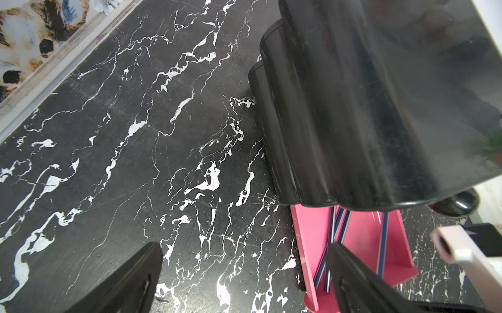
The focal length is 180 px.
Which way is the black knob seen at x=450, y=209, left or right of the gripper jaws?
right
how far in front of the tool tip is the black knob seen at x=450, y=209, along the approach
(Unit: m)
0.045
